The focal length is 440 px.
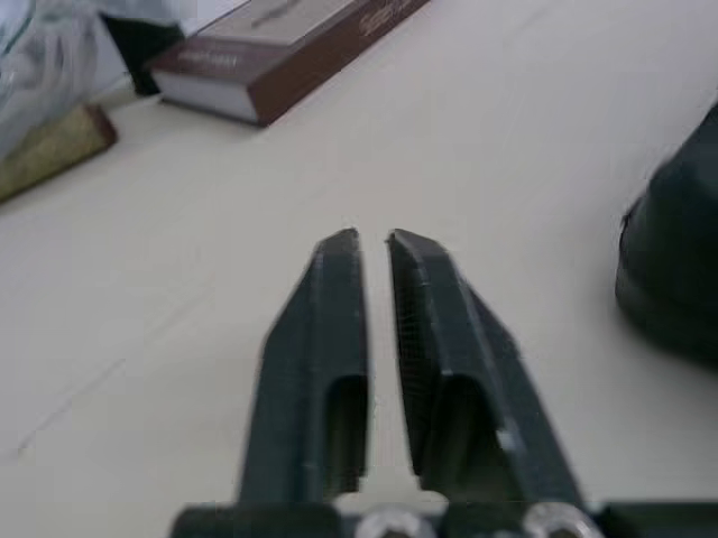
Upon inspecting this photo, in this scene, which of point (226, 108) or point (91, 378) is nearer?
point (91, 378)

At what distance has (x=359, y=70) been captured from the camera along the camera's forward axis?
1.150ft

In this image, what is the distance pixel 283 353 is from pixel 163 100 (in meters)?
0.423

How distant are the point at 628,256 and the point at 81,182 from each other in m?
0.373

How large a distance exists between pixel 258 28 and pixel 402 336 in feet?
1.204

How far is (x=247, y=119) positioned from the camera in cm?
31.6

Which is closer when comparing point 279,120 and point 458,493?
point 458,493

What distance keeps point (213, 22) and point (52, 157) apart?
196 mm

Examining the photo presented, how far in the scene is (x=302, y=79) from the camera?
0.320 m

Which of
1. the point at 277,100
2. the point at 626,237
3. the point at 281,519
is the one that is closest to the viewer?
the point at 281,519

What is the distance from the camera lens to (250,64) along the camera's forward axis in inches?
12.24

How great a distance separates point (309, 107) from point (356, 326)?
0.296 m

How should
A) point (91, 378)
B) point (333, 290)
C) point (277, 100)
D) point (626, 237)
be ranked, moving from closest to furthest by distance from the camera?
point (333, 290) → point (626, 237) → point (91, 378) → point (277, 100)

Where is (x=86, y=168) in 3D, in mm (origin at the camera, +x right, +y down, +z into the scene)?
(-224, -81, 358)

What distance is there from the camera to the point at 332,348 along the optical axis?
0.061 m

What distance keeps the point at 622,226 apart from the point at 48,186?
401mm

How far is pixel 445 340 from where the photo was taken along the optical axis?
0.206 feet

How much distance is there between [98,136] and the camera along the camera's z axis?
34.1 centimetres

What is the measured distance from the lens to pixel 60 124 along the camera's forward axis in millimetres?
334

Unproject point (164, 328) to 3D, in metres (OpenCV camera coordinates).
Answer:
(-0.086, 0.027, 0.193)

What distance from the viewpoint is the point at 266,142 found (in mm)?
307

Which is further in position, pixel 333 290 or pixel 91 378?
pixel 91 378

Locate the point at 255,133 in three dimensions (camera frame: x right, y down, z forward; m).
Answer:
(-0.076, -0.098, 0.321)
